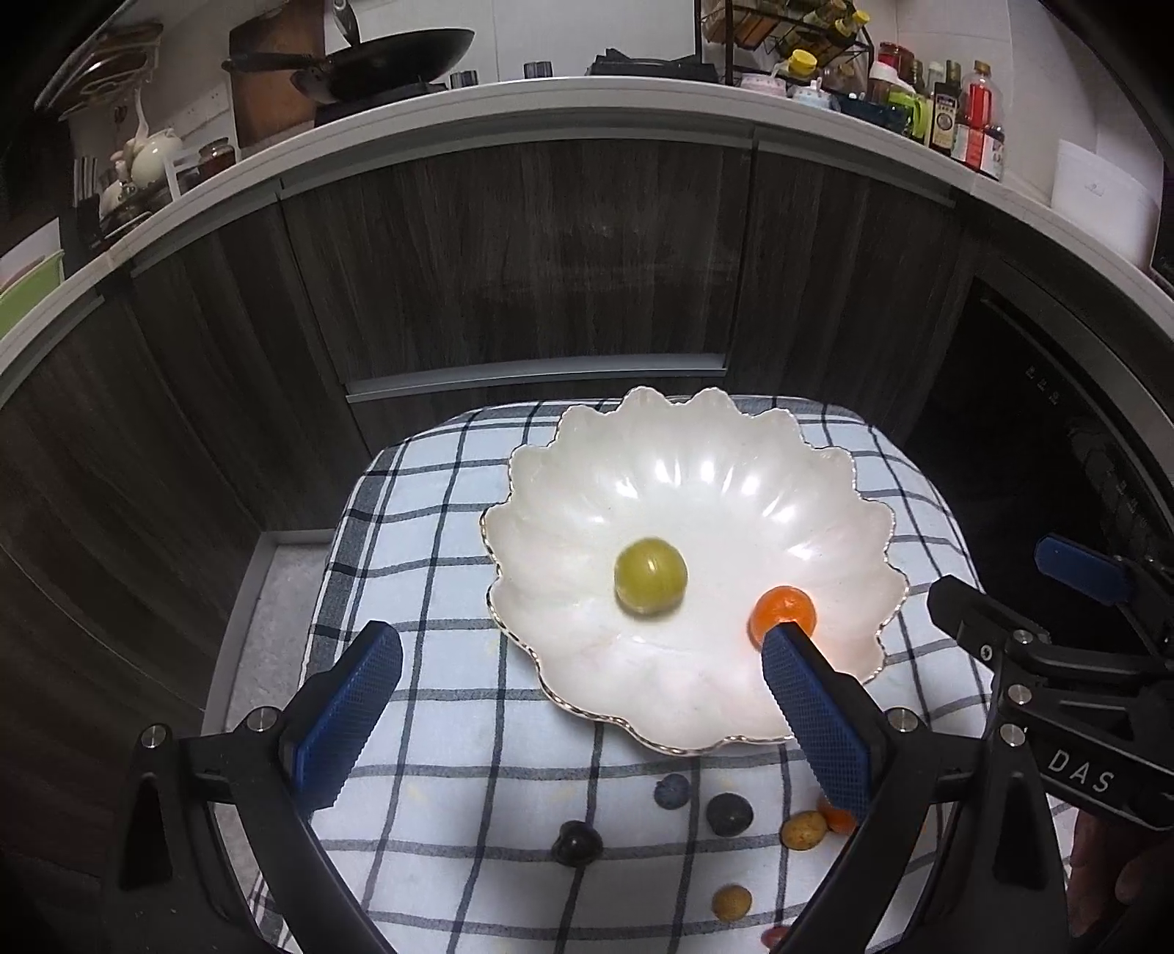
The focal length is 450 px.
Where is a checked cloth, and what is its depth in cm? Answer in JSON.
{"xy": [467, 780], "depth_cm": 23.2}
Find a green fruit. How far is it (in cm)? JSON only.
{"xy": [650, 571], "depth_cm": 27.6}
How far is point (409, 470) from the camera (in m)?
0.407
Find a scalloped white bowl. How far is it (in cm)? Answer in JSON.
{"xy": [756, 508], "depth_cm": 35.7}
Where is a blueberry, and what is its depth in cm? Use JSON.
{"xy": [727, 813], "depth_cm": 19.6}
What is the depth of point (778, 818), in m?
0.204
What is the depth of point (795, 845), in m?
0.181
